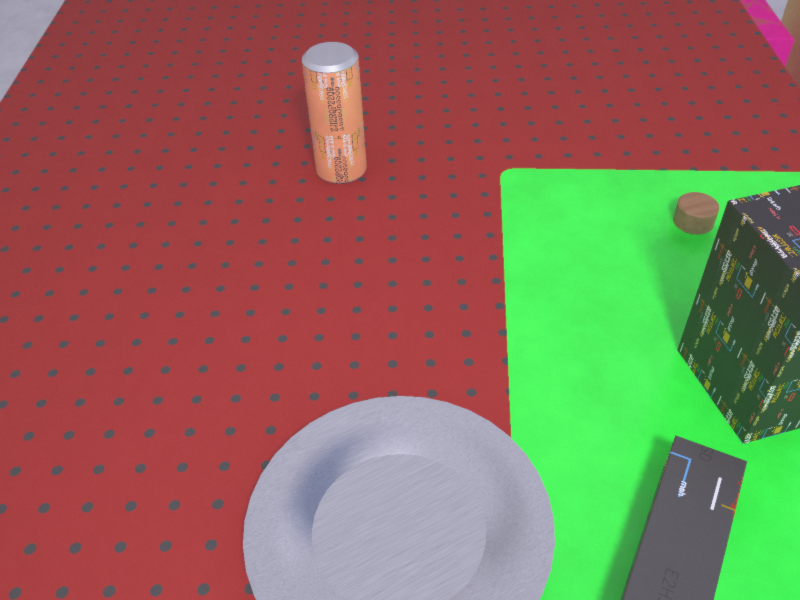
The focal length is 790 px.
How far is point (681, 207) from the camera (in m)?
0.736
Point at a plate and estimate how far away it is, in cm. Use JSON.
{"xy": [399, 509], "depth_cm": 54.9}
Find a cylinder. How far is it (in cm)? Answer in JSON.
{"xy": [696, 213], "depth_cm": 72.9}
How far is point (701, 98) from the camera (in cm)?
90.6
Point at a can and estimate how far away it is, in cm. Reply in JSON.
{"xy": [335, 111], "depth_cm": 74.9}
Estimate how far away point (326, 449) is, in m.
0.577
